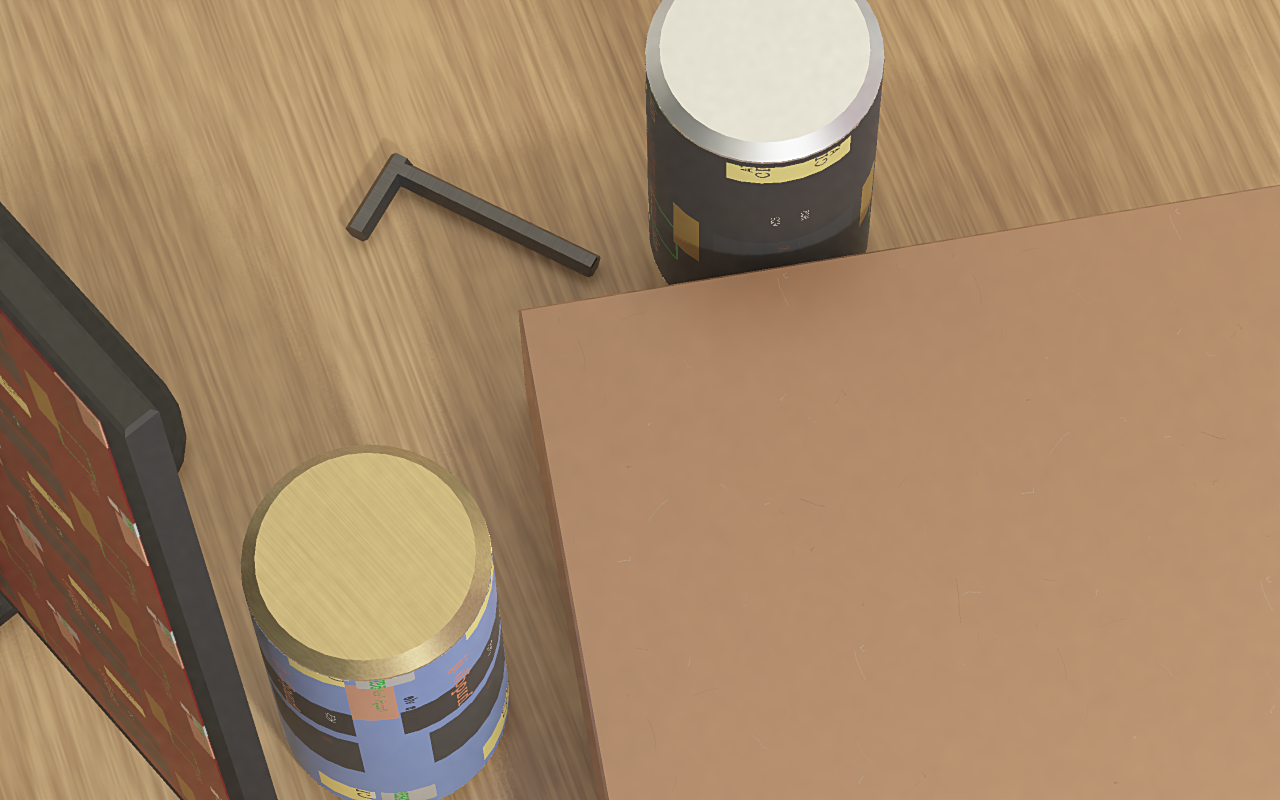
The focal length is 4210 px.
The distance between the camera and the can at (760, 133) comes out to 114.7 cm.
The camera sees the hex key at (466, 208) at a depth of 126.7 cm.
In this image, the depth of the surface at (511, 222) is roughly 126.4 cm.
